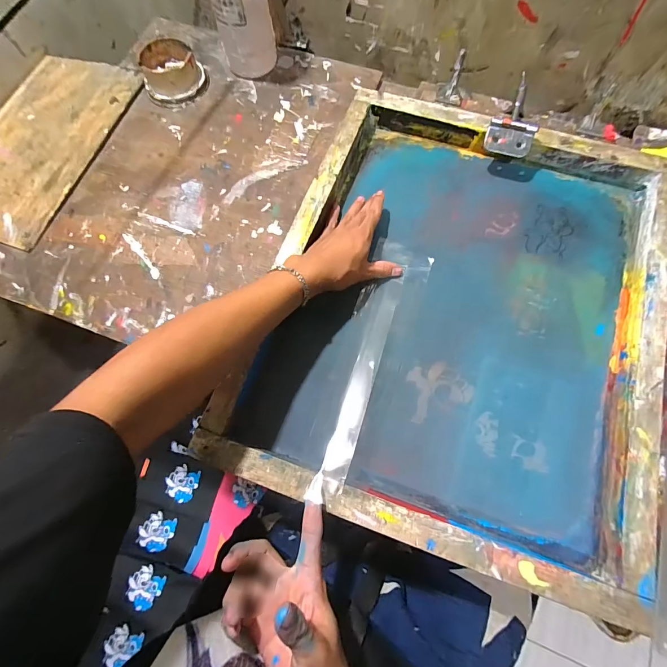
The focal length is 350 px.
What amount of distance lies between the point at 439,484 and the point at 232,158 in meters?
0.53

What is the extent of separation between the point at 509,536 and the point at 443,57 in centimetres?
69.9

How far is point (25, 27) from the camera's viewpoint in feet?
1.94

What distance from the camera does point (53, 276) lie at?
48.6 cm

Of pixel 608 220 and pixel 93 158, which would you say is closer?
pixel 608 220

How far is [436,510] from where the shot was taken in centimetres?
37.8

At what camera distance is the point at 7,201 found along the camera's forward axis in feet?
1.74

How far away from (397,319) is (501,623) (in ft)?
1.18

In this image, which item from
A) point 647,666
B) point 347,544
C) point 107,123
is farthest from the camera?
point 647,666

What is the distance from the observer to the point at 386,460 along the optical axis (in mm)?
388

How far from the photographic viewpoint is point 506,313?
0.45 m

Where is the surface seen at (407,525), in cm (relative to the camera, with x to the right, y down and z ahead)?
(7.1, 18.5, 34.2)

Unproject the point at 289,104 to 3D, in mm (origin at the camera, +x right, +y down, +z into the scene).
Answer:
(-72, -370, 572)

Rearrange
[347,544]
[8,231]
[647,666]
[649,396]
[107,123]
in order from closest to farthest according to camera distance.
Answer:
[649,396] → [347,544] → [8,231] → [107,123] → [647,666]

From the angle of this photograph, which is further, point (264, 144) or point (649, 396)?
point (264, 144)

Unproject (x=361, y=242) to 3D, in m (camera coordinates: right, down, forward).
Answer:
(0.034, -0.109, 0.423)

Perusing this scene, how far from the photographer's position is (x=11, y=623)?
15.5cm

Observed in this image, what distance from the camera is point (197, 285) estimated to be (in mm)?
473

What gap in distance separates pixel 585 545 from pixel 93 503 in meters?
0.44

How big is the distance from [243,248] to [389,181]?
0.23 metres

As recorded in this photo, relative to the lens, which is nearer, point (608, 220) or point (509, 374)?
point (509, 374)

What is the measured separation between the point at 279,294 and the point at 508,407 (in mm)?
291

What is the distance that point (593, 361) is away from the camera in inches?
16.81
